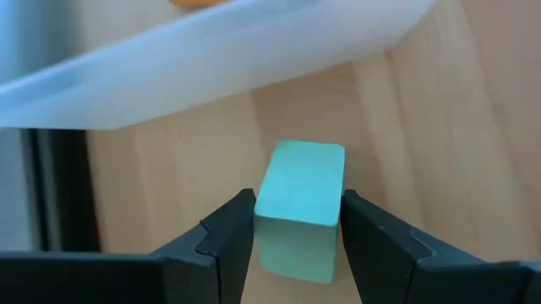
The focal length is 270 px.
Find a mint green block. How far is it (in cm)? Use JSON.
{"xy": [300, 203], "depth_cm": 9.5}
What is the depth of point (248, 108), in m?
0.134
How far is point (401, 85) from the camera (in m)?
0.114
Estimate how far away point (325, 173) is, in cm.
10.3
